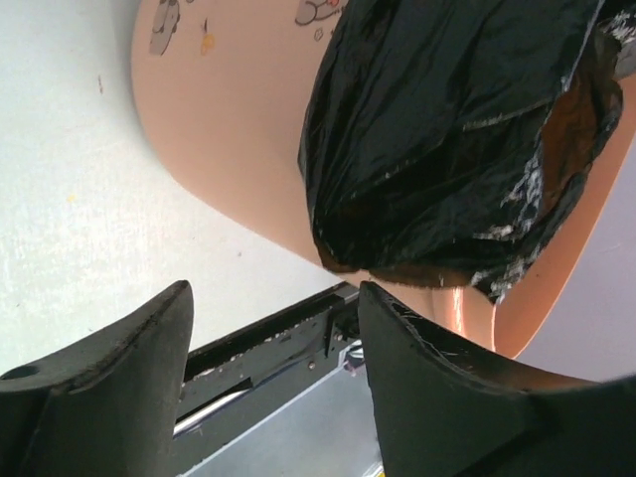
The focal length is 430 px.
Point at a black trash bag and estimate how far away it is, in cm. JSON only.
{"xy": [464, 111], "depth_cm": 10.4}
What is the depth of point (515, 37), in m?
0.098
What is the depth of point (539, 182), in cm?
10.8
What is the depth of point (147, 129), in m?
0.276
